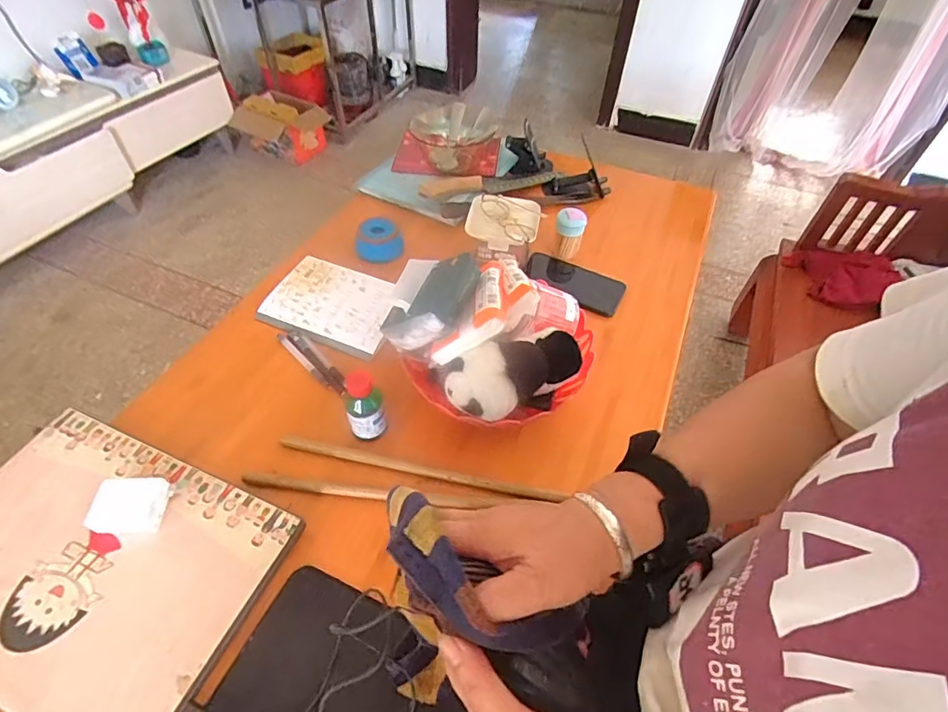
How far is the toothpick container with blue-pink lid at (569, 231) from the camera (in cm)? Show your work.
Edge pixels: (576, 207), (559, 259)
True size ≈ 8.8 cm
Apparent size = sqrt((576 - 559)^2 + (259 - 207)^2) = 55 px
Focal length ≈ 500 px
Depth = focal length * true size / apparent size = 500 * 8.8 / 55 = 80.0 cm
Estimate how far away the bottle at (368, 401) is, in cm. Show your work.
Edge pixels: (358, 369), (370, 440)
True size ≈ 8.4 cm
Apparent size = sqrt((370 - 358)^2 + (440 - 369)^2) = 72 px
Depth = focal length * true size / apparent size = 500 * 8.4 / 72 = 58.3 cm
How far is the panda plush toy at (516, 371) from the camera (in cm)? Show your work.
Edge pixels: (443, 391), (582, 357)
True size ≈ 16.4 cm
Apparent size = sqrt((582 - 443)^2 + (391 - 357)^2) = 143 px
Depth = focal length * true size / apparent size = 500 * 16.4 / 143 = 57.3 cm
